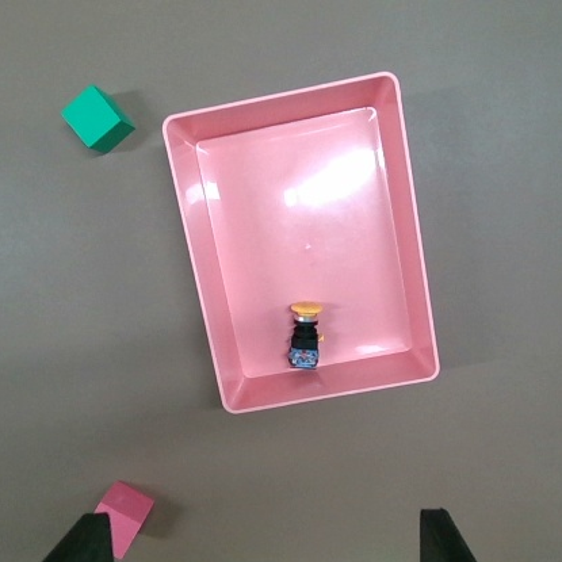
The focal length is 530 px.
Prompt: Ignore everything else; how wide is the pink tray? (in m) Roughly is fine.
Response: 0.24

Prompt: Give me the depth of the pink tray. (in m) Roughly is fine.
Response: 0.62

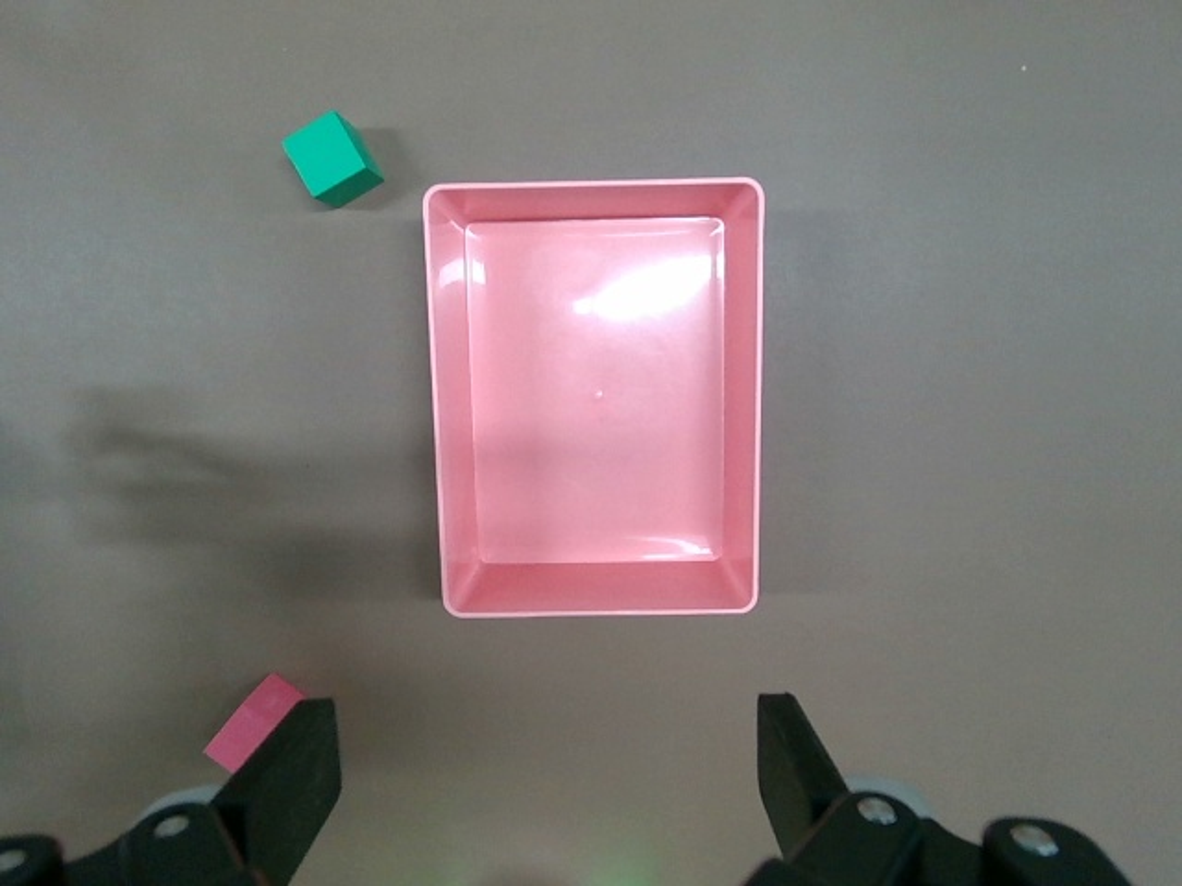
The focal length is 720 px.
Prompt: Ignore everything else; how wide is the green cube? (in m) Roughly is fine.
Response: 0.05

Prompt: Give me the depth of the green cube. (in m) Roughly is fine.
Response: 0.54

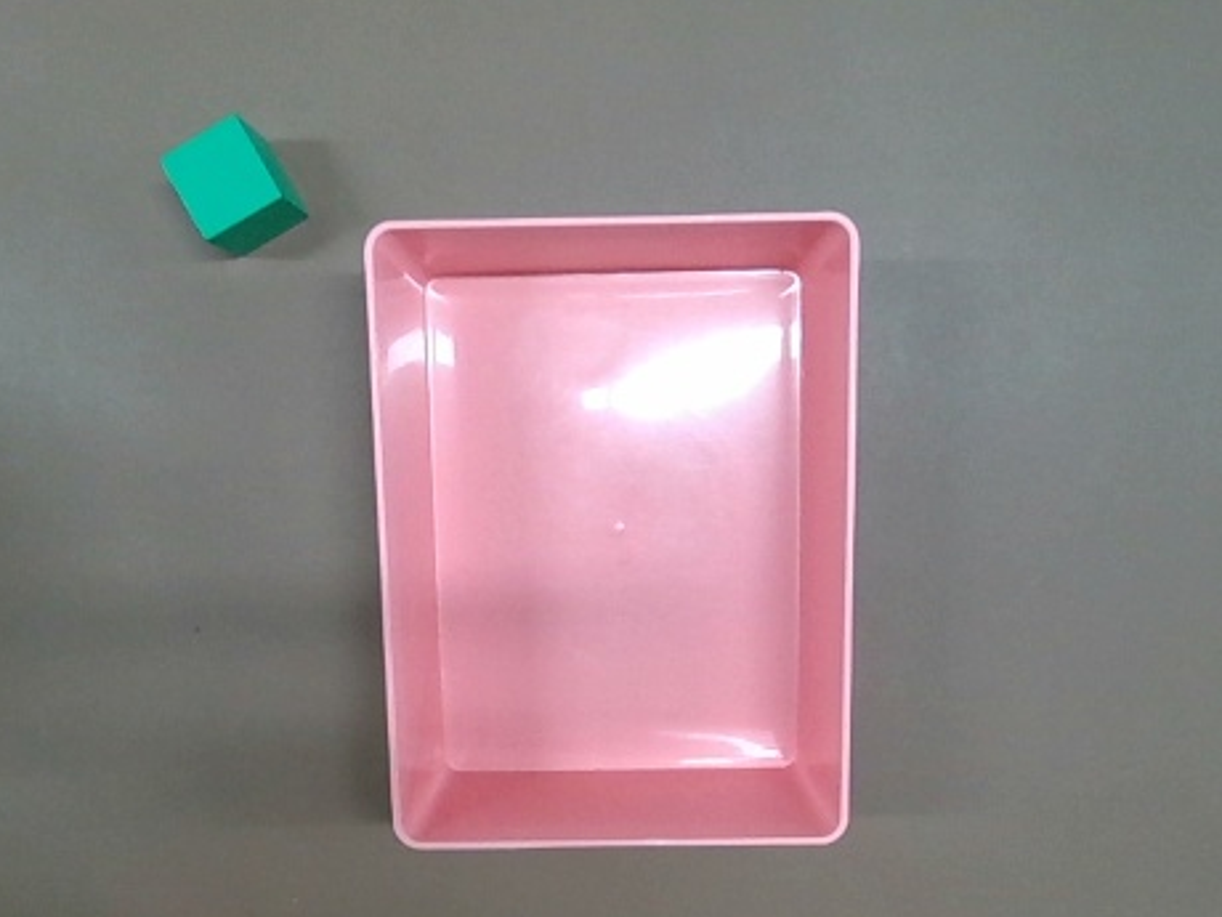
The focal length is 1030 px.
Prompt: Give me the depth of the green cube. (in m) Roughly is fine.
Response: 0.54

